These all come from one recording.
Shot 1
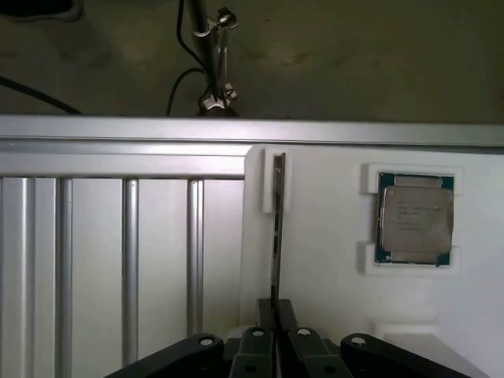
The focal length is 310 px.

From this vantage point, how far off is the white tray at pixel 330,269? Relative to the camera, the white tray at pixel 330,269 sits at a depth of 0.186 m.
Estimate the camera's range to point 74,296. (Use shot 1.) Point 74,296 is at a depth of 0.187 m.
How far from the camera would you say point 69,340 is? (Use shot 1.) Along the camera's viewing axis, point 69,340 is 0.187 m out.
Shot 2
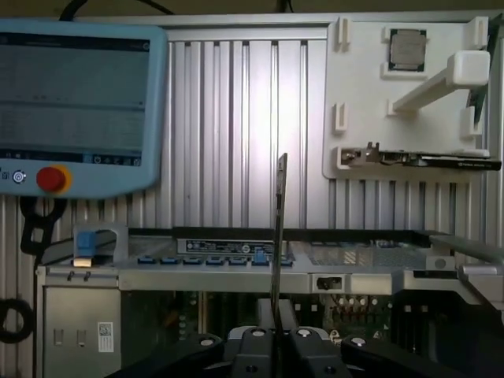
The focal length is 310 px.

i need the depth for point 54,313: The distance between the camera and point 54,313 comes out to 0.262 m.
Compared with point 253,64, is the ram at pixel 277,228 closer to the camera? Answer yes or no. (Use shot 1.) Yes
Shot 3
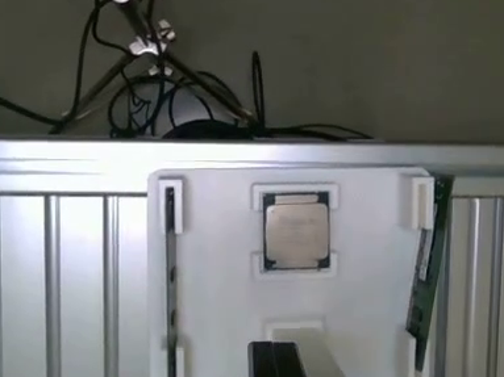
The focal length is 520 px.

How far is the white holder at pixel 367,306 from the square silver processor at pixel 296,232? The distance from the white holder at pixel 367,306 to the square silver processor at pixel 296,232 is 0.079 m.
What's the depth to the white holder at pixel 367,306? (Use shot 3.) The white holder at pixel 367,306 is at a depth of 0.372 m.
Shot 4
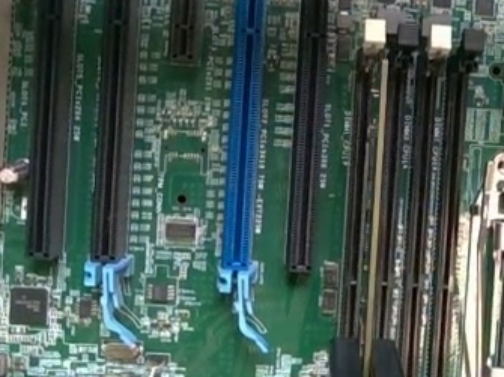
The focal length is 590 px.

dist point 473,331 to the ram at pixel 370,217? The distance of point 473,331 from the ram at pixel 370,217 is about 0.053 m.
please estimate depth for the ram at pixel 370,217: The picture puts the ram at pixel 370,217 at a depth of 0.196 m.
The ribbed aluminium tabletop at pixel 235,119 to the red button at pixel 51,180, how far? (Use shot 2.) A string stretched from the ribbed aluminium tabletop at pixel 235,119 to the red button at pixel 51,180 would measure 0.243 m.
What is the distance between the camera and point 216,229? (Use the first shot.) The estimated depth of point 216,229 from the camera is 0.192 m.
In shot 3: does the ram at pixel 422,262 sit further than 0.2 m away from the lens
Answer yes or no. Yes
